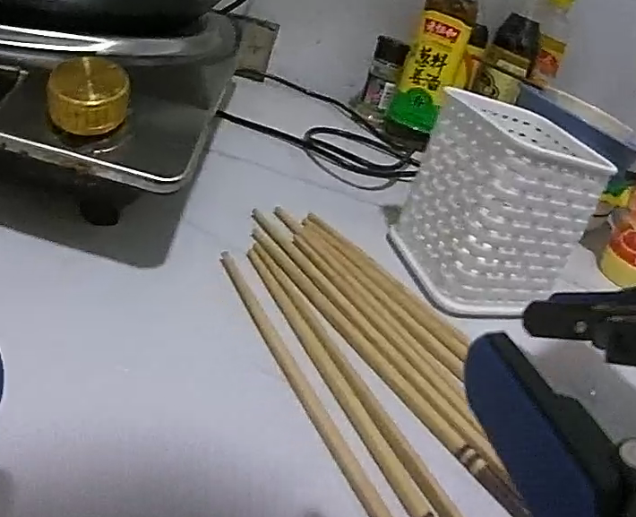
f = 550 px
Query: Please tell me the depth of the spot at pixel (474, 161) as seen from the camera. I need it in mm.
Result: Depth: 318 mm.
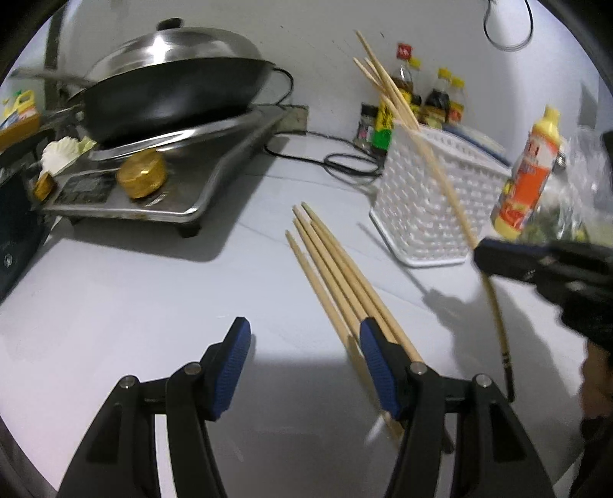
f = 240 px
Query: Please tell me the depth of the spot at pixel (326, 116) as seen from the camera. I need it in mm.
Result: Depth: 491 mm.
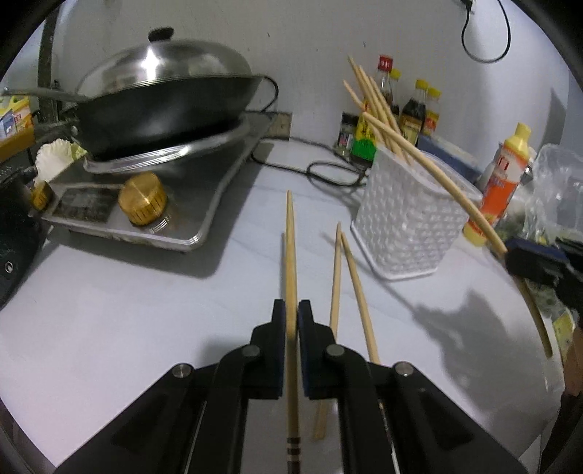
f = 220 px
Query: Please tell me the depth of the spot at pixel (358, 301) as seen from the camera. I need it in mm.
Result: Depth: 203 mm.
